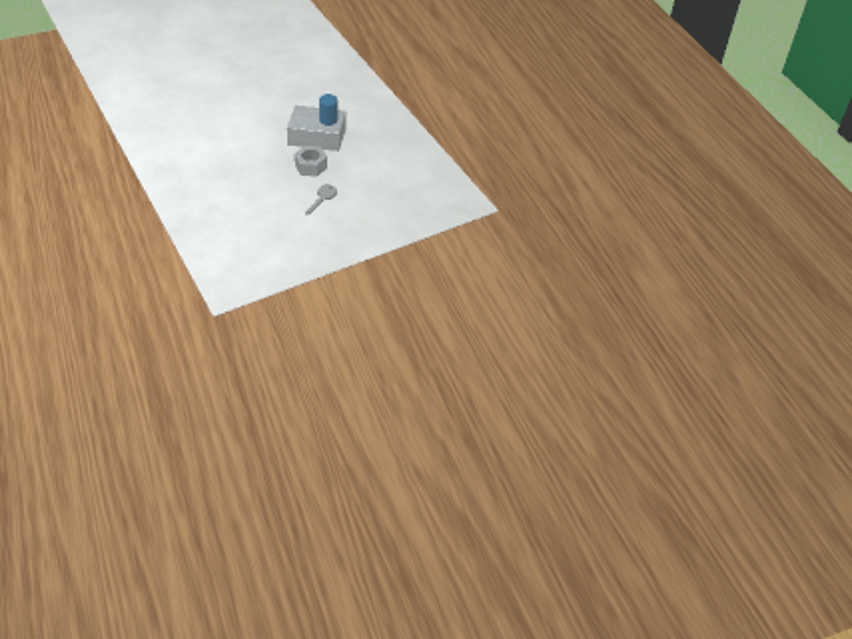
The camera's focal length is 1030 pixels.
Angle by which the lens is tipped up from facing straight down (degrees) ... 41
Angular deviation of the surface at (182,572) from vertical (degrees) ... 90
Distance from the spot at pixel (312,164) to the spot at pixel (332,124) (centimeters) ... 6.2
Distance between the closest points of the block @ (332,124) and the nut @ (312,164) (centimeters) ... 1.6
